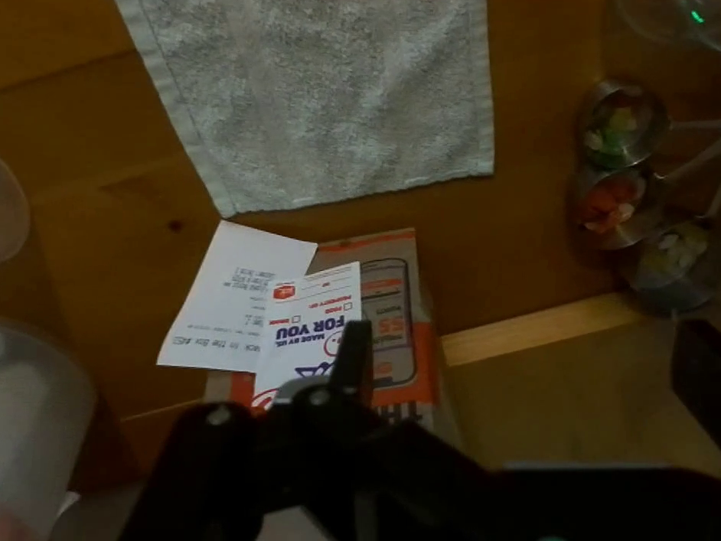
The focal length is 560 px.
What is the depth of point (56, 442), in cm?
45.4
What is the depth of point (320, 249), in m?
0.46
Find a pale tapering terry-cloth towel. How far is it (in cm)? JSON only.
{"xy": [322, 84], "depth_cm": 39.7}
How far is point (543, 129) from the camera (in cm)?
43.5
